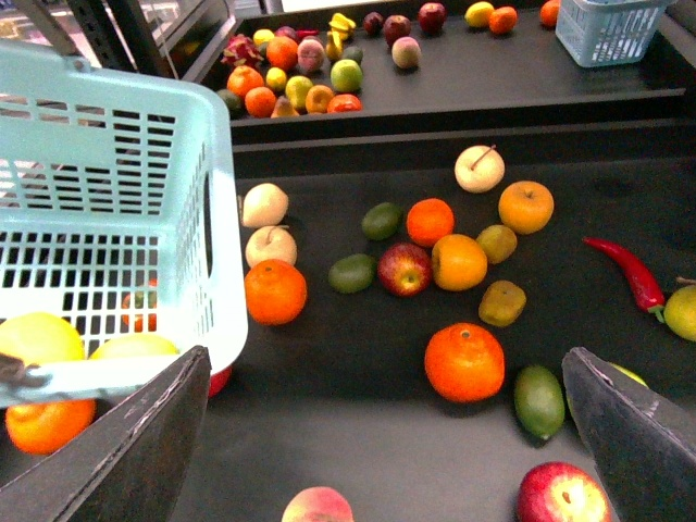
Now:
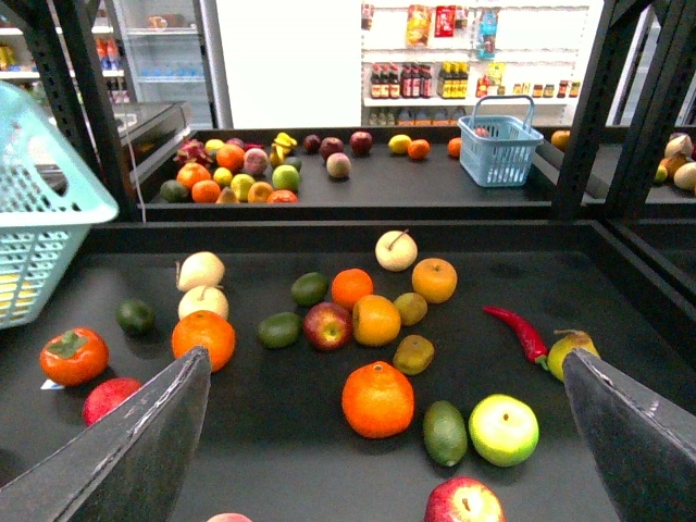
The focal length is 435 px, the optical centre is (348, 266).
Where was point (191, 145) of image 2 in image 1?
[238, 42]
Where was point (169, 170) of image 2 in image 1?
[218, 74]
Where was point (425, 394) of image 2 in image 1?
[515, 350]
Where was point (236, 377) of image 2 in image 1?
[310, 327]
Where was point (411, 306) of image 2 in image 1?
[499, 242]
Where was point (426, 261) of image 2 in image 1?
[517, 185]
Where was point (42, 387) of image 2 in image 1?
hidden
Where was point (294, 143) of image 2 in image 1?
[352, 25]
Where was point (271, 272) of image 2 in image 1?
[338, 199]
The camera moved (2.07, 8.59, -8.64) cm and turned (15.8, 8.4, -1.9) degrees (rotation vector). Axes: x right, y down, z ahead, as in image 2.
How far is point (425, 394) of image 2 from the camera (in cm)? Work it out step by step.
In image 1: (515, 350)
Lens distortion: small
Corrected for the turn = (515, 350) rotated by (-15.8, -8.4, 1.9) degrees = (452, 483)
Disparity in y = 483 - 394 = 89 px
Pixels from centre = 483 - 266 = 217 px
Depth = (focal length × move down - pixels from centre × move ahead) / disparity = (435 × 8.59 - 217 × (-8.64)) / 89 = (3736.65 - (-1874.88)) / 89 = 5611.53 / 89 = 63.1 cm
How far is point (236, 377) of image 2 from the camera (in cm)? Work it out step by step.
In image 1: (310, 327)
Lens distortion: small
Corrected for the turn = (310, 327) rotated by (-15.8, -8.4, 1.9) degrees = (234, 459)
Disparity in y = 459 - 377 = 82 px
Pixels from centre = 459 - 266 = 193 px
Depth = (focal length × move down - pixels from centre × move ahead) / disparity = (435 × 8.59 - 193 × (-8.64)) / 82 = (3736.65 - (-1667.52)) / 82 = 5404.17 / 82 = 65.9 cm
